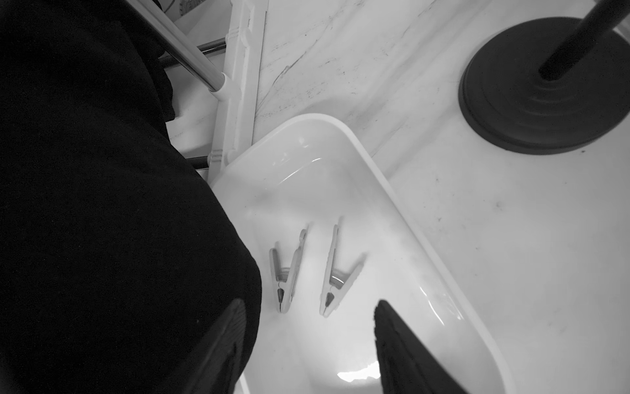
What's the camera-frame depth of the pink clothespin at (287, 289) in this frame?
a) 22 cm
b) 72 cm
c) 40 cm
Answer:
a) 22 cm
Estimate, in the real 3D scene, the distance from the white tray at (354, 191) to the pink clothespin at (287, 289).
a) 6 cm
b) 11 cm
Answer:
b) 11 cm
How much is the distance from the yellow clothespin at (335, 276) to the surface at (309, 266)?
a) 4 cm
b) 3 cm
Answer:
b) 3 cm
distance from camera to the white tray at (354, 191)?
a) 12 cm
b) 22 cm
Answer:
b) 22 cm
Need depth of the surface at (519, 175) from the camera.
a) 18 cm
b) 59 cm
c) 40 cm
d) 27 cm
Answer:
a) 18 cm
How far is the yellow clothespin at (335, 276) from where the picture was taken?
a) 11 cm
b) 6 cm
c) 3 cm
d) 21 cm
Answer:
d) 21 cm
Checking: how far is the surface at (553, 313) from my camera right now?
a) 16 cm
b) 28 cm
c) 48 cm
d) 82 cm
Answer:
a) 16 cm
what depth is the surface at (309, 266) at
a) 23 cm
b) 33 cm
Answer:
a) 23 cm
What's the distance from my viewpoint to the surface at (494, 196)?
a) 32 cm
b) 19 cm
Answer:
b) 19 cm
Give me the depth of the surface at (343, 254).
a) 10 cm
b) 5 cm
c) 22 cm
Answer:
c) 22 cm
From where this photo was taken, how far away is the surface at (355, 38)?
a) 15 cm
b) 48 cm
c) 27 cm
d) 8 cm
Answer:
c) 27 cm
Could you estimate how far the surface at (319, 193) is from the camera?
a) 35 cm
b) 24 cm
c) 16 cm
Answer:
b) 24 cm
